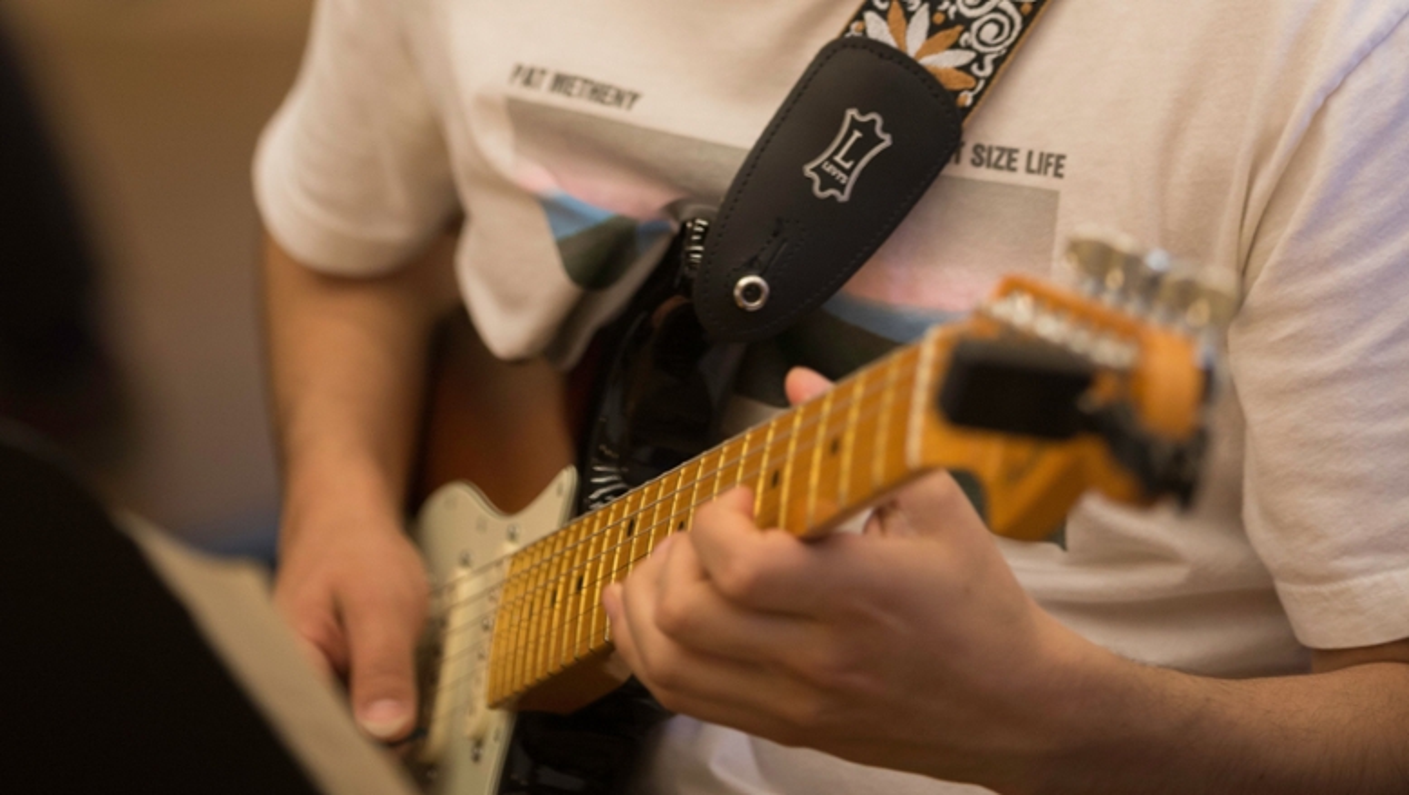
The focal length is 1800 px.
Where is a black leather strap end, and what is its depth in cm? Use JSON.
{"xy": [824, 185], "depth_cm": 79.9}
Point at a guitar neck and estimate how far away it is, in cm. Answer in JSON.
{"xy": [864, 468], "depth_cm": 60.5}
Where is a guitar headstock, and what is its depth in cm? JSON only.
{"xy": [1098, 366], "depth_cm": 54.2}
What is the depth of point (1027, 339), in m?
0.555
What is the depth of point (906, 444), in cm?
58.3
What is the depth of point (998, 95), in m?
0.778
